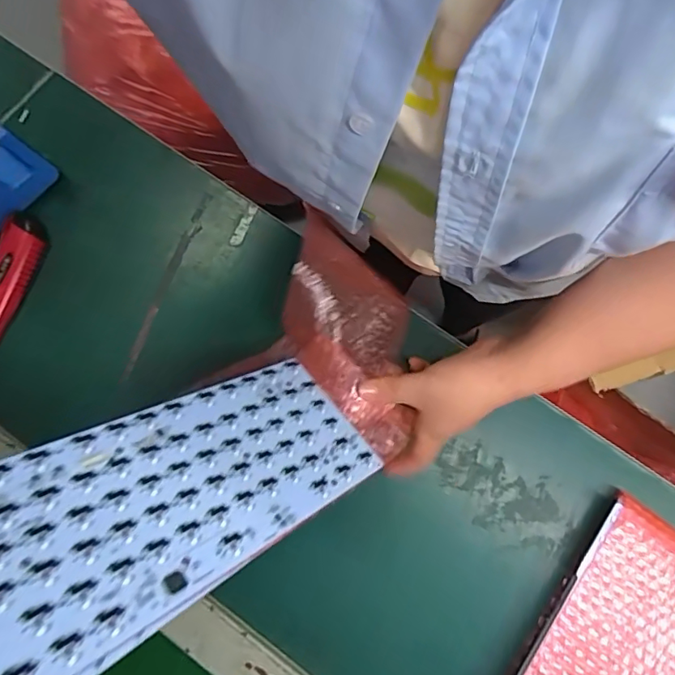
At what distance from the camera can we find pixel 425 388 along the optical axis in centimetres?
38.3

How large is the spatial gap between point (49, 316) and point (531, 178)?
1.764ft

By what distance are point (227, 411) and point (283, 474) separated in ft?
0.21

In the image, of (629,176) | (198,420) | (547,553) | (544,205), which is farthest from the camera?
(547,553)

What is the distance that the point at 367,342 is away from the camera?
18.31 inches

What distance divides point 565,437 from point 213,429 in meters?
0.30

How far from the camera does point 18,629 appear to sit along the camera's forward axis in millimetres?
270

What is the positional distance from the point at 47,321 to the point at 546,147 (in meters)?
0.55

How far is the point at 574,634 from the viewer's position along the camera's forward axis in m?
0.40

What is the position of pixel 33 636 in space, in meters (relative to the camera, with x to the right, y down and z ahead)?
(-0.135, 0.134, 0.269)

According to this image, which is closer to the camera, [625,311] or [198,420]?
[625,311]

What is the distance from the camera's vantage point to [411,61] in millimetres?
182

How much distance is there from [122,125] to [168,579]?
48.8 cm

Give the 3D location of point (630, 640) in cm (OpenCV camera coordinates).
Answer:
(23.1, 23.5, 39.5)

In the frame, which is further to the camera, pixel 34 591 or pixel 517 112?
pixel 34 591

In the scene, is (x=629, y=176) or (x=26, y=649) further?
(x=26, y=649)

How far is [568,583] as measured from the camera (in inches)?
16.85

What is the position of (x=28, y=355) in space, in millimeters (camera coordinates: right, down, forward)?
(-308, 14, 577)

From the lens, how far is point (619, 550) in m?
0.41

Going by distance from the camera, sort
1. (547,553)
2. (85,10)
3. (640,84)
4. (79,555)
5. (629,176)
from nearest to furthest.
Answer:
1. (640,84)
2. (629,176)
3. (79,555)
4. (547,553)
5. (85,10)

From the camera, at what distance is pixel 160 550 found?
313 millimetres

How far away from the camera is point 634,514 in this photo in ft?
1.35

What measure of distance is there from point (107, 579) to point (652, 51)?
1.103 ft
